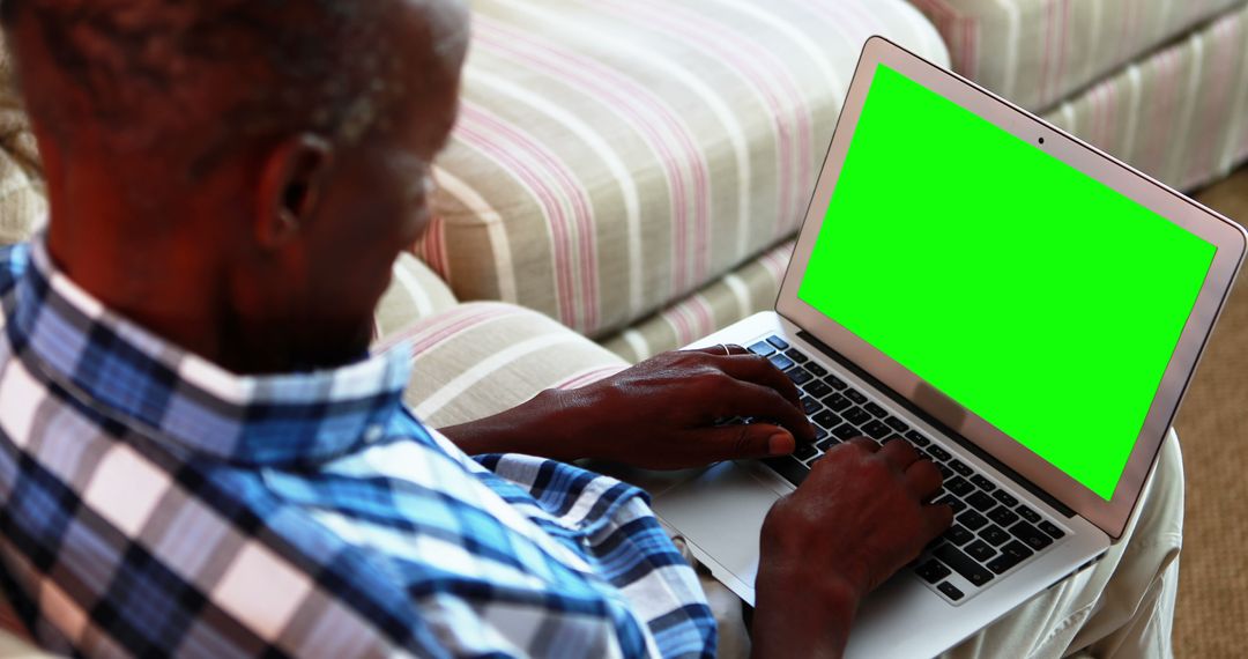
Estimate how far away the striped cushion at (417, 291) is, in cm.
202.9
